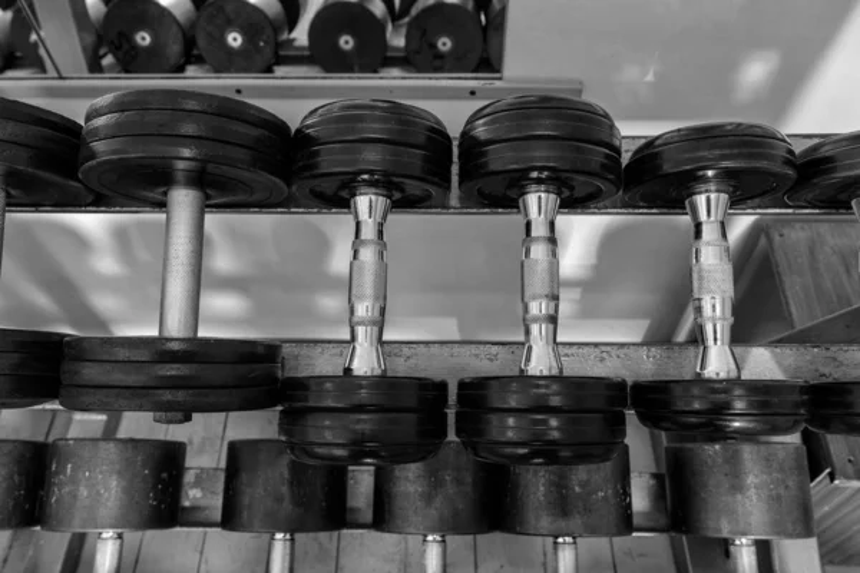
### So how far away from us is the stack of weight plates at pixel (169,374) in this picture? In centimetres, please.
roughly 63.0 cm

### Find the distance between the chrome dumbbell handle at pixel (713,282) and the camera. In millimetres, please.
roughly 701 mm

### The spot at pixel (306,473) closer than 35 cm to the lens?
no

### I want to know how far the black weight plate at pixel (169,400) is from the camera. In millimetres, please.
roughly 630 mm

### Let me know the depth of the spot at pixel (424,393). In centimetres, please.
roughly 65.3 cm

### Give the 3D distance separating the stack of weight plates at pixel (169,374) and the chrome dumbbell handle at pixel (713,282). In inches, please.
roughly 16.1 in

